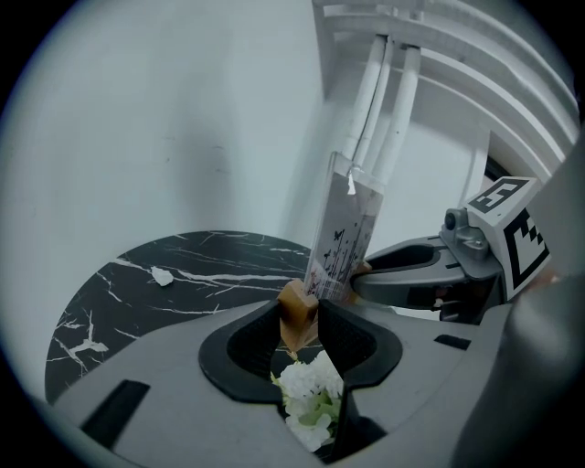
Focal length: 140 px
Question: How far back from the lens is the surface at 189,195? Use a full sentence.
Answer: The surface at 189,195 appears at a camera distance of 35 centimeters.

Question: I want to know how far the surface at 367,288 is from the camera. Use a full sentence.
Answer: The surface at 367,288 has a depth from the camera of 11 centimeters.

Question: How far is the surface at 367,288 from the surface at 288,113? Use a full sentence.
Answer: A string stretched from the surface at 367,288 to the surface at 288,113 would measure 73 centimeters.

